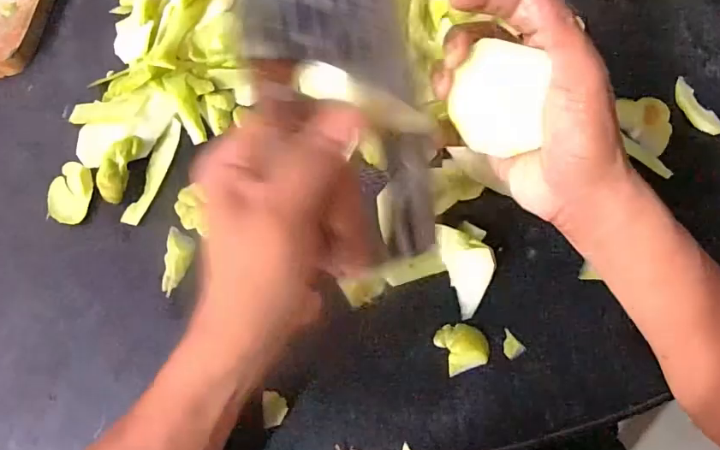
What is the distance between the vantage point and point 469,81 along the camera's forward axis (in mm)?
260

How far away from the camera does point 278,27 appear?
22.2cm

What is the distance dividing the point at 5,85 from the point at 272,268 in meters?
0.47

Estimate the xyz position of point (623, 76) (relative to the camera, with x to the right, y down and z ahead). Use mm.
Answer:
(221, -115, 387)

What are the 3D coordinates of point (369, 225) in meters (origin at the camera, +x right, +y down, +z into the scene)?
(0.005, 0.000, 0.266)

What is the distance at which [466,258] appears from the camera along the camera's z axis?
0.35 meters

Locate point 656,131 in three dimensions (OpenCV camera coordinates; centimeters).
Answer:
(23.6, -6.4, 36.7)

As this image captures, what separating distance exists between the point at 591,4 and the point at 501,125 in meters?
0.25

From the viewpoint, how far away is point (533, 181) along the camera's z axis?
0.28m

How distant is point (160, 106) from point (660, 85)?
0.42 meters

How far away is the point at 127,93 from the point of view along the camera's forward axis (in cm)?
42.2

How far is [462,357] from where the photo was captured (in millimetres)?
339

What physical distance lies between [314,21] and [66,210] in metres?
0.31

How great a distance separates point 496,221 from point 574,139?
0.433 ft

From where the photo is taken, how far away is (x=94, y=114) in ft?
1.34

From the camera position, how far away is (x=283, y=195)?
9.09 inches

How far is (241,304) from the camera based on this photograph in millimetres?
240
